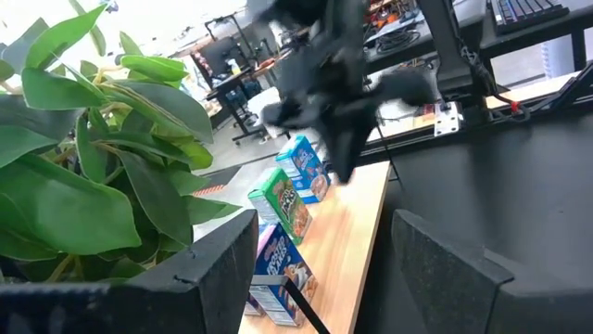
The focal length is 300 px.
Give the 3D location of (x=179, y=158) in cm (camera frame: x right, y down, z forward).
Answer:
(-6.0, -0.6, 14.9)

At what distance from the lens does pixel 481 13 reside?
0.93 m

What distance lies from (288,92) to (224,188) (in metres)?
3.48

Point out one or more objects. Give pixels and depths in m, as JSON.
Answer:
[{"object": "shelf", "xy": [357, 231], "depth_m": 0.486}]

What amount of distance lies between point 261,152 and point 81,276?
4027 mm

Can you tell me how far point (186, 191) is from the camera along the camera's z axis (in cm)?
13.6

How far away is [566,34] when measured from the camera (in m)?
0.87

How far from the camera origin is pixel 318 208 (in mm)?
595

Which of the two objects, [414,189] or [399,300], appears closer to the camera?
[399,300]

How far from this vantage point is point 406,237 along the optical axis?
94mm

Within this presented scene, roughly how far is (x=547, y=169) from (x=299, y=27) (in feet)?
1.46

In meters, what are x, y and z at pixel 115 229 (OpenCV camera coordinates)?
(-0.058, 0.019, 0.093)

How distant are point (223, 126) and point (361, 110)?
557.1 centimetres

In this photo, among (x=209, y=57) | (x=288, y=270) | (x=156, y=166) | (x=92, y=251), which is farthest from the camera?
(x=209, y=57)

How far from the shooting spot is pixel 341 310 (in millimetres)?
377

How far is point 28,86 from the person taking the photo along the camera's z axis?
89mm

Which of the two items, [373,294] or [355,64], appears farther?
[373,294]

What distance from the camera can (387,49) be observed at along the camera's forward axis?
3.611 ft
